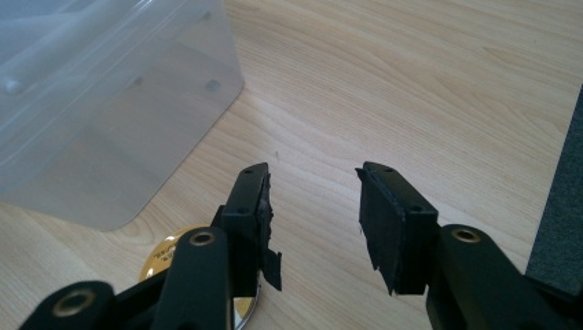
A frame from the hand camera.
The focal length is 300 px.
Input: How far into the scene is the spot at 387,142, counting from the camera (m)? Format: JSON
Output: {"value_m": 0.231}
Input: What depth would a depth sensor at the camera report for the spot at 355,147 (m)? Format: JSON
Output: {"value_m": 0.231}
Input: How far away from the viewer does the spot at 244,216 sit (m)? Format: JSON
Output: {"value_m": 0.072}
Input: Find the real distance, not the image one, between the spot at 355,147 and the spot at 91,114. [m] Format: JSON
Output: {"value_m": 0.171}
Input: Camera-to-spot at 226,30 range (m)? Format: JSON
Output: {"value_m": 0.205}
Input: How far from the camera would you say the spot at 239,87 is (m)? Format: JSON
Output: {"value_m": 0.256}
Input: Which one is more distant from the lens: the spot at 472,118 or the spot at 91,114? Format: JSON
Output: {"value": "spot at 472,118"}
